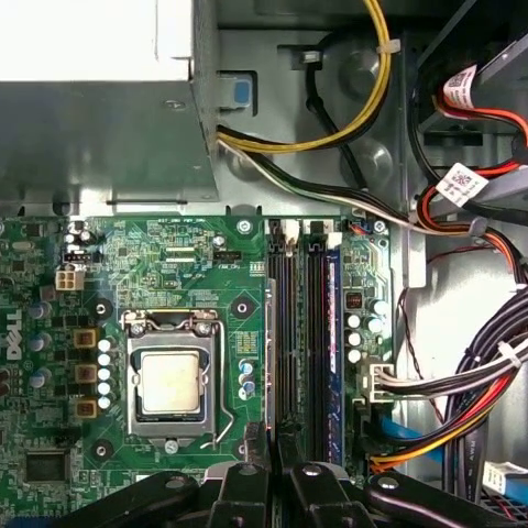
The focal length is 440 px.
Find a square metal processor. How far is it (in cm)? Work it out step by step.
Position in the image: (169, 389)
Edges: (169, 351), (169, 414)
Size in pixels = 414 - 351 = 63 px
Real size ~ 3.3 cm
Distance from the camera = focal length * real size / size in pixels = 440 * 3.3 / 63 = 23.0 cm
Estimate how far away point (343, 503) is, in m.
0.087
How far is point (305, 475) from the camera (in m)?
0.103
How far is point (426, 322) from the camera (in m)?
0.250
